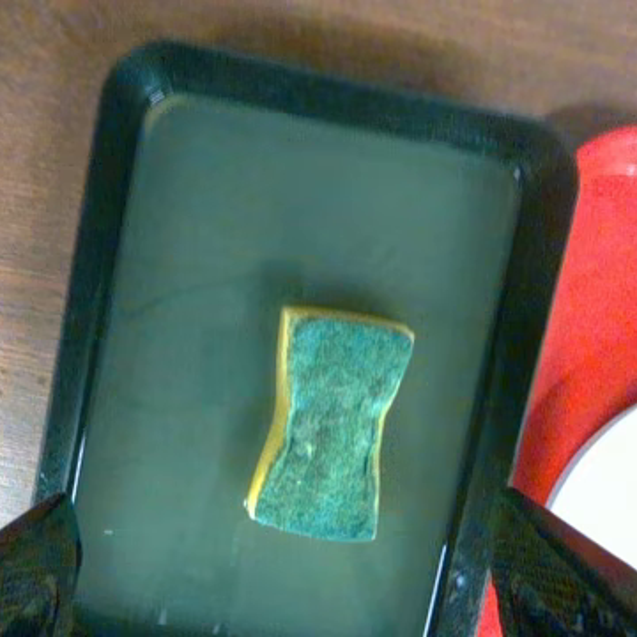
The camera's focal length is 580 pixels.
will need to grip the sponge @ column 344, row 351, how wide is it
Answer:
4.7 centimetres.
